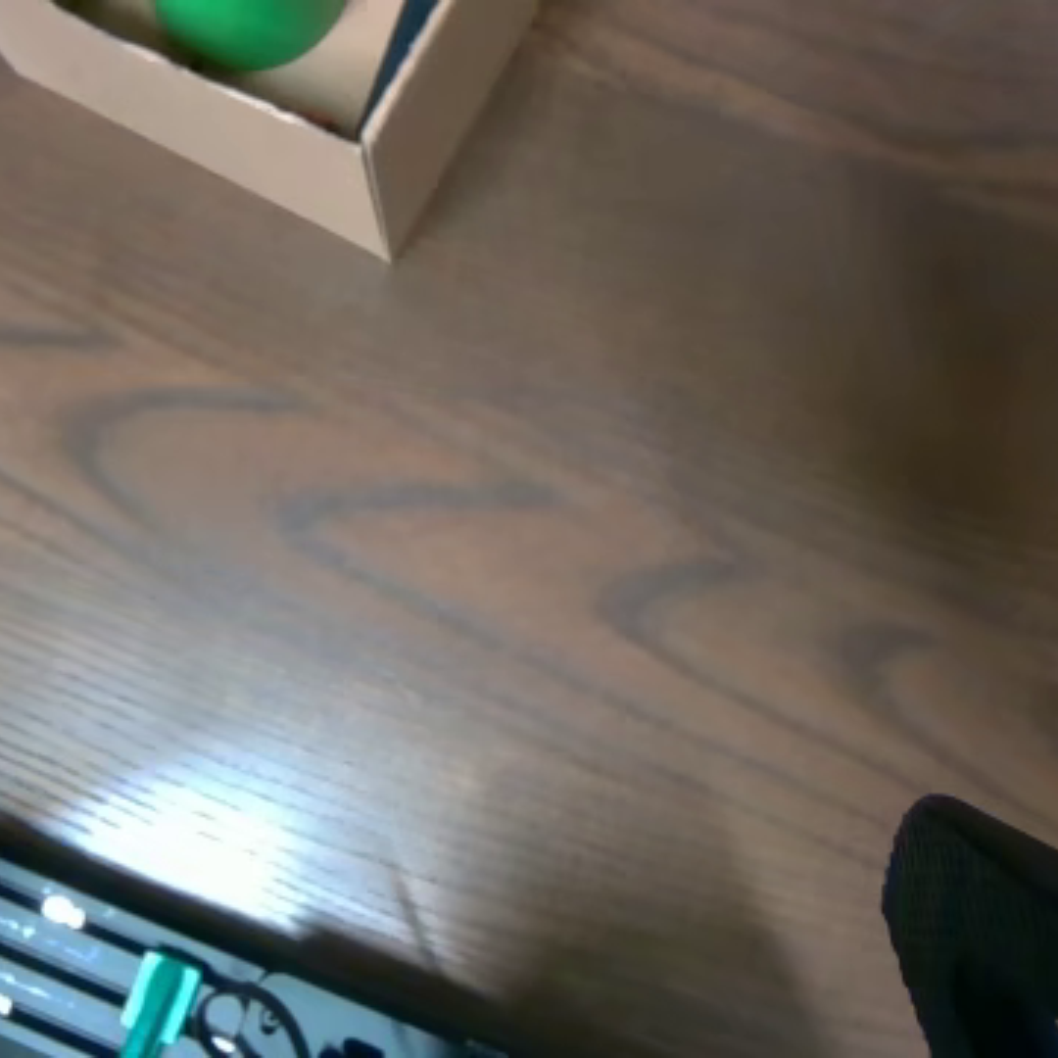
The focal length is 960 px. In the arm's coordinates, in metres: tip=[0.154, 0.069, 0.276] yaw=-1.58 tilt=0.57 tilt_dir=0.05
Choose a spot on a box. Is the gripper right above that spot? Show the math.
Box: pixel (357, 186)
Spot straight below the gripper: (456, 716)
Error right in the picture ≈ -0.036 m
Error up in the picture ≈ 0.189 m
Picture right, in the arm's axes = (cos(yaw), sin(yaw)) = (cos(-1.58), sin(-1.58)) = (-0.009, -1.000)
Picture up, in the arm's axes = (-sin(yaw), cos(yaw)) = (1.000, -0.009)
Move = error right × picture right + error up × picture up = -0.036 × (-0.009, -1.000) + 0.189 × (1.000, -0.009) = (0.189, 0.034) m
Goal = tip + move = (0.154, 0.069) + (0.189, 0.034) = (0.343, 0.103) m
Distance to move = √(0.189² + 0.034²) = 0.192 m
Lined up (within 0.02 m)? 0.192 ≥ 0.02, so no
